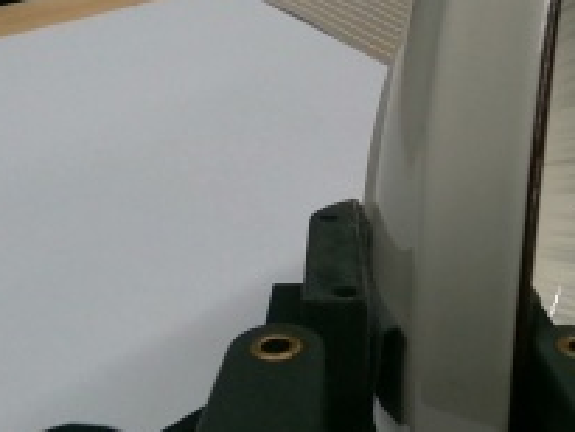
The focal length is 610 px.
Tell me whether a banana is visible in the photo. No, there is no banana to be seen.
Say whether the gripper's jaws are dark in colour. Yes, they're dark.
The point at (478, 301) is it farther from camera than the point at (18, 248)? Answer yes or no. no
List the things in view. A dark gripper, a pale curved object with a thin brown edge, a large white sheet-like surface, a beige ribbed surface and a bit of wood-coloured surface are in view.
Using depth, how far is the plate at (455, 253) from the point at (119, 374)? about 182 mm
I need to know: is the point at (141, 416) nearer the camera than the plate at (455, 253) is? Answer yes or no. no
